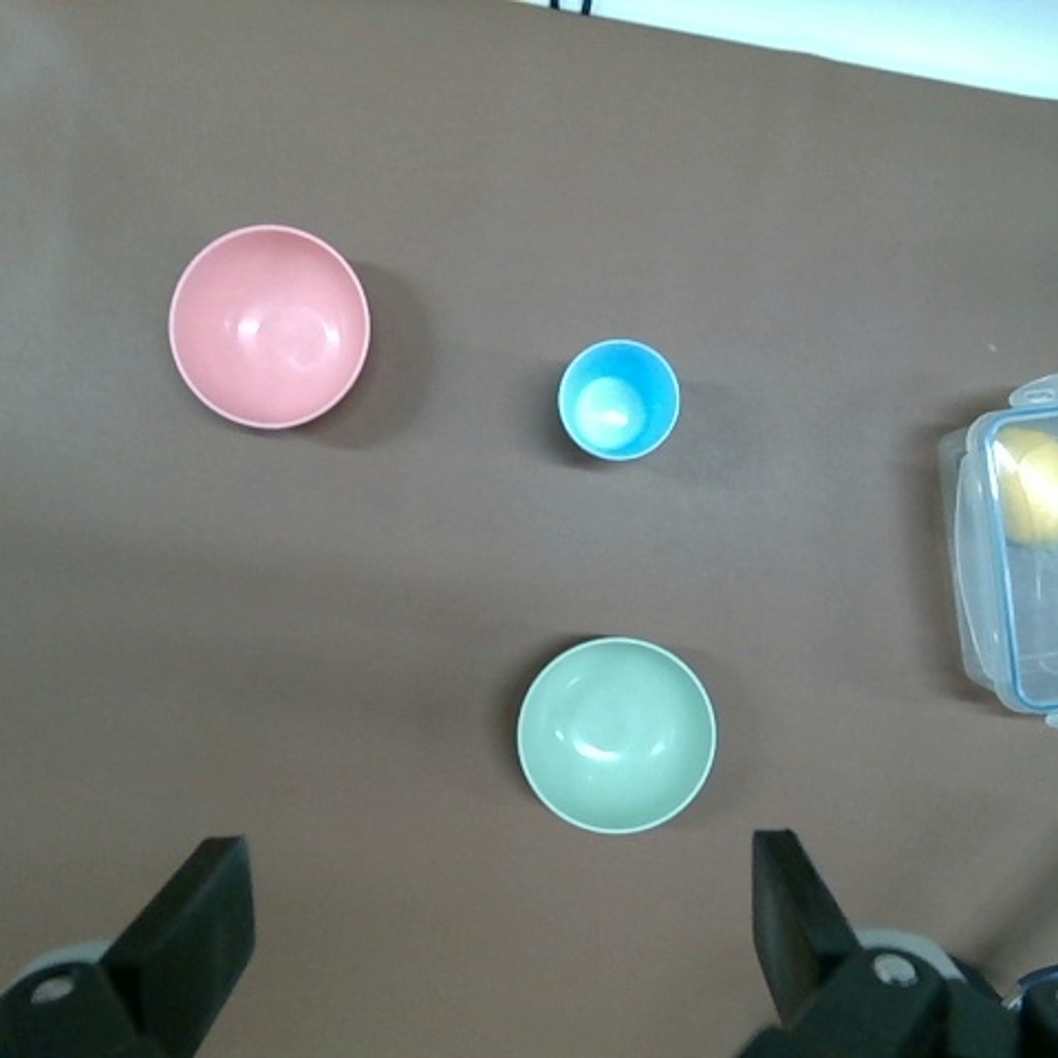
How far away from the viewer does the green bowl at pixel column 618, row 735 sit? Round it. 62 centimetres.
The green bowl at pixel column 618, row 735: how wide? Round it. 14 centimetres.
